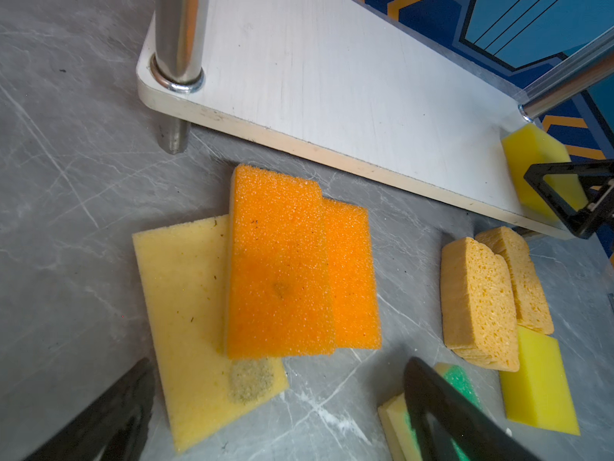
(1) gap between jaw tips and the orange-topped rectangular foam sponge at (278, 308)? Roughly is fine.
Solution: 63 mm
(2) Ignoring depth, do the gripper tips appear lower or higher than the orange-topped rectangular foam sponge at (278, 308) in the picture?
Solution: lower
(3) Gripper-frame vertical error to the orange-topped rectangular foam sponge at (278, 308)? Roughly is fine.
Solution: down: 24 mm
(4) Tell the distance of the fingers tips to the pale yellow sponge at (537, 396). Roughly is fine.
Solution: 312 mm
